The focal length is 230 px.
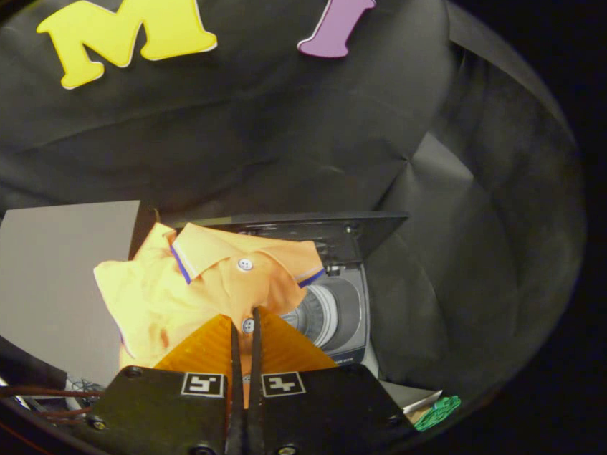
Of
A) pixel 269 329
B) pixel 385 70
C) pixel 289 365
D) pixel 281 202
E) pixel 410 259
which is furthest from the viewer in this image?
pixel 281 202

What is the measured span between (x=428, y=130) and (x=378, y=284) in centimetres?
74.0

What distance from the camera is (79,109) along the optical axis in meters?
0.260

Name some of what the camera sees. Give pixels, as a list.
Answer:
- sharply rendered orange shirt (185, 289)

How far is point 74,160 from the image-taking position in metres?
0.398

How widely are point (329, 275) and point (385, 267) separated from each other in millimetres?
508

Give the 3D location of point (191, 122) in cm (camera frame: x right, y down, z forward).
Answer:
(-27.4, -31.4, 48.7)

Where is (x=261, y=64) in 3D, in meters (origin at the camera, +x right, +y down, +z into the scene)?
(-0.064, -0.412, 0.378)

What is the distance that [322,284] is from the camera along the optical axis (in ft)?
1.680

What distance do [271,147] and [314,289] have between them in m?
0.516

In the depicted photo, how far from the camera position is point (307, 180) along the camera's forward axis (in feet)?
3.043

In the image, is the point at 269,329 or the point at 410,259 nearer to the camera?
the point at 269,329

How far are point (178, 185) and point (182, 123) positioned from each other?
0.354 metres

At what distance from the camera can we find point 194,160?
64.9 cm

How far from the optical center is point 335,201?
3.188 ft

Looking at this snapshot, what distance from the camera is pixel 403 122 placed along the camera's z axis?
54.9 centimetres

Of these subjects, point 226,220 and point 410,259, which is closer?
point 226,220

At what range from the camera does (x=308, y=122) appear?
0.636 meters
